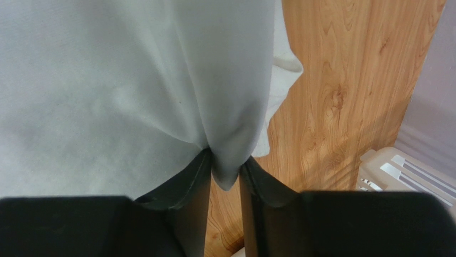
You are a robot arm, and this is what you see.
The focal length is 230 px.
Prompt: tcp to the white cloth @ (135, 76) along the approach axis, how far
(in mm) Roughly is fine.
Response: Depth-wise, along the approach, the white cloth @ (135, 76) lies in front of the fingers by 19 mm.

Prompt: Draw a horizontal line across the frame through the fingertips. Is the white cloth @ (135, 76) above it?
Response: Yes.

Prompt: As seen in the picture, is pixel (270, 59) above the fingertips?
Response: Yes.

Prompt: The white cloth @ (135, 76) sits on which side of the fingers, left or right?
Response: With the gripper as reference, the white cloth @ (135, 76) sits to the left.

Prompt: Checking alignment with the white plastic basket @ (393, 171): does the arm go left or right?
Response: To line up with the white plastic basket @ (393, 171), the gripper must shift right.

